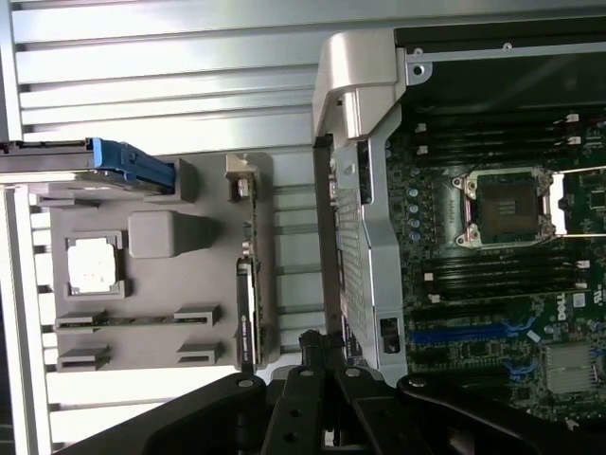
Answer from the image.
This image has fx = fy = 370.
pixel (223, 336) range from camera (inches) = 14.5
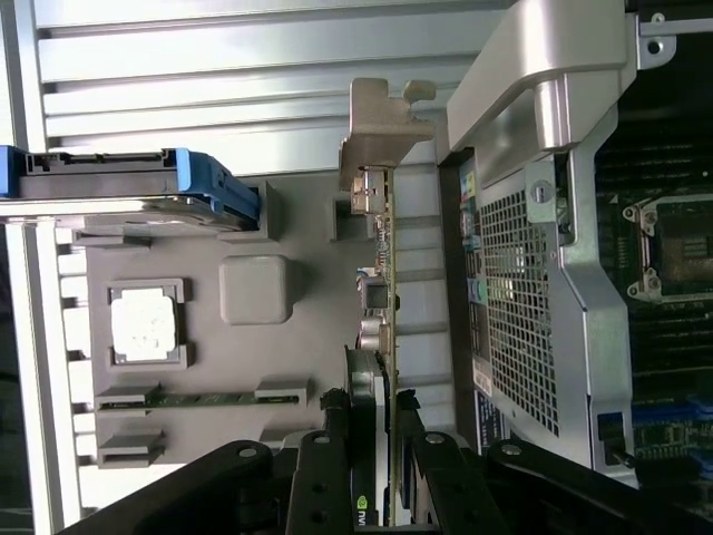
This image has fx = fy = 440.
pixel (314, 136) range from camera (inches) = 12.9
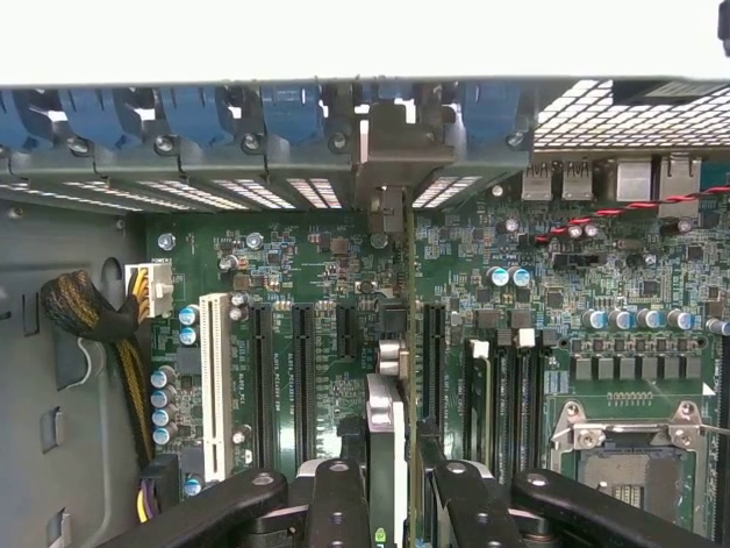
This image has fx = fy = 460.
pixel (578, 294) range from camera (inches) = 8.5
